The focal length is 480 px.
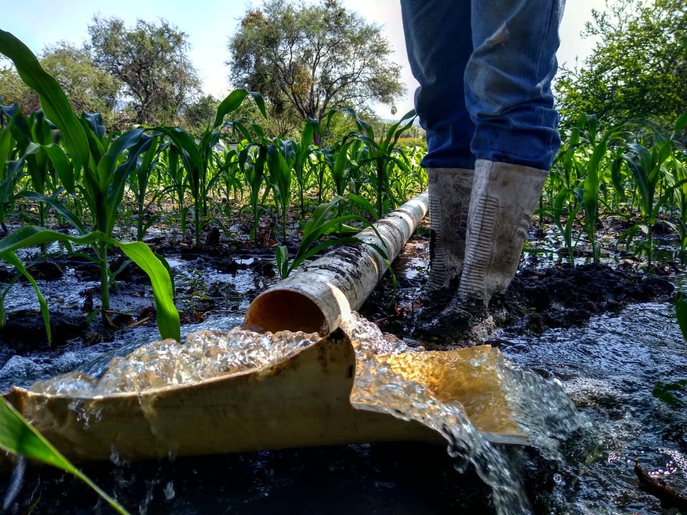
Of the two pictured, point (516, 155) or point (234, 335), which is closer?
point (234, 335)

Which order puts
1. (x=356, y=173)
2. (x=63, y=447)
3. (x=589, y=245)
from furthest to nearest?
(x=356, y=173), (x=589, y=245), (x=63, y=447)

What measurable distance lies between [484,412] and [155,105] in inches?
1367

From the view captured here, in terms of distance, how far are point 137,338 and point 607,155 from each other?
5612mm

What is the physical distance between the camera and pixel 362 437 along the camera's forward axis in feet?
2.61

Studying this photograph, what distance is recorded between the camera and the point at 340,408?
75 centimetres

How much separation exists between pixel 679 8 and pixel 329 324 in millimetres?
27510

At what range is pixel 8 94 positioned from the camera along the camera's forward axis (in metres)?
23.3

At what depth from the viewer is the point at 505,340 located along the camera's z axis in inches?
61.0

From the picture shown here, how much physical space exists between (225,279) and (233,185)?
2.21 m

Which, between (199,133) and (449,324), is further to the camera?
(199,133)

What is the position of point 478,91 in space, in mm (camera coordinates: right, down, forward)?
(441, -542, 1582)

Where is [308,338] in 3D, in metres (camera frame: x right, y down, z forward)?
(-0.08, 0.18, 1.09)

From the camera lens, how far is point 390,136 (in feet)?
9.11

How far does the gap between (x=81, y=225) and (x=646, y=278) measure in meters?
2.27

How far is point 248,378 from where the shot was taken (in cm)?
73

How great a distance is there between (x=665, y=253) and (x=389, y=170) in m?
1.99

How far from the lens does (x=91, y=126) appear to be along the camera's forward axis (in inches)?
81.9

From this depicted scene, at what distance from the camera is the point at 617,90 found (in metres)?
22.7

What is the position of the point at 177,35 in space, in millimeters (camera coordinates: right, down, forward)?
(-11310, -15125, 32875)

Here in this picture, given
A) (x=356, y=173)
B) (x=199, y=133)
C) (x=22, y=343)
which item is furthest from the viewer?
(x=199, y=133)

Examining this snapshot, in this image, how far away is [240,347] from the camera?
1.04 m

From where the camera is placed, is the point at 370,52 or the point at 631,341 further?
the point at 370,52
